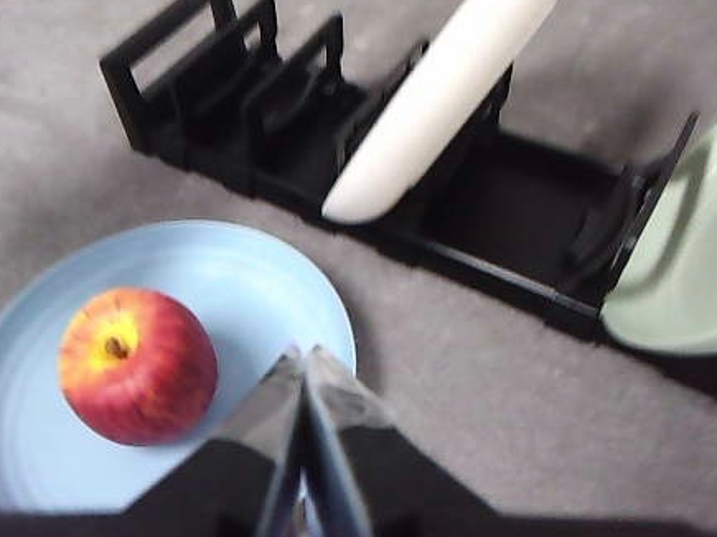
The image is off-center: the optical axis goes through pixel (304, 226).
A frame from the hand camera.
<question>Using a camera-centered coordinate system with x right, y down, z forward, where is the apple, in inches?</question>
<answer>-2.9, 2.3, 12.8</answer>
